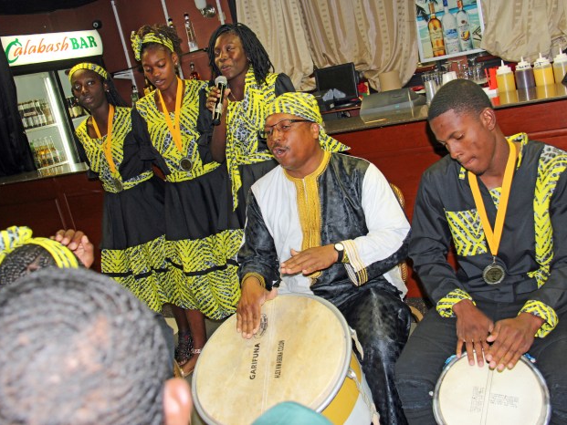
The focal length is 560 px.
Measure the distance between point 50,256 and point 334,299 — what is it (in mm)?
1218

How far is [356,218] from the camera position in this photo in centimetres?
248

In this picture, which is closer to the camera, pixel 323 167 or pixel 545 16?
pixel 323 167

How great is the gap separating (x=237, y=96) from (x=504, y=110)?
1448mm

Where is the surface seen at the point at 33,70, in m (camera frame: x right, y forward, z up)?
(-3.13, 7.03, 1.78)

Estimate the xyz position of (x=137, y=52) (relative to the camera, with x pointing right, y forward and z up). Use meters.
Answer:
(-0.86, 3.29, 0.94)

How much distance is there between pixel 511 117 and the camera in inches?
115

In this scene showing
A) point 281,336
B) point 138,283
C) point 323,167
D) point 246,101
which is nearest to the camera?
point 281,336

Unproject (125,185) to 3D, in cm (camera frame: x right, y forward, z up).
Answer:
(-99, 352, 17)

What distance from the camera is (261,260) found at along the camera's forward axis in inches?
102

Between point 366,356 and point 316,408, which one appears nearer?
point 316,408

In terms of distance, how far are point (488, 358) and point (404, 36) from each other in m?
5.18

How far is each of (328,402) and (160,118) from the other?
2.14m

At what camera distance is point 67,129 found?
7503 millimetres

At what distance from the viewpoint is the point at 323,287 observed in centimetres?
245

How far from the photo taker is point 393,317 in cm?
225

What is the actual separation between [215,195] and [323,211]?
1014mm

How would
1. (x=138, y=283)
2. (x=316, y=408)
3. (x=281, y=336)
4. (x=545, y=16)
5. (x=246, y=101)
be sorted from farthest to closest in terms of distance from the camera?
(x=545, y=16), (x=138, y=283), (x=246, y=101), (x=281, y=336), (x=316, y=408)

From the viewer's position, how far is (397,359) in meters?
2.06

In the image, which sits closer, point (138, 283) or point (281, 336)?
point (281, 336)

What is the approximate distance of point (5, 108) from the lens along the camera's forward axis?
6.17m

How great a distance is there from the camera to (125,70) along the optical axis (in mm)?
7813

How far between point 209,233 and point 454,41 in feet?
13.7
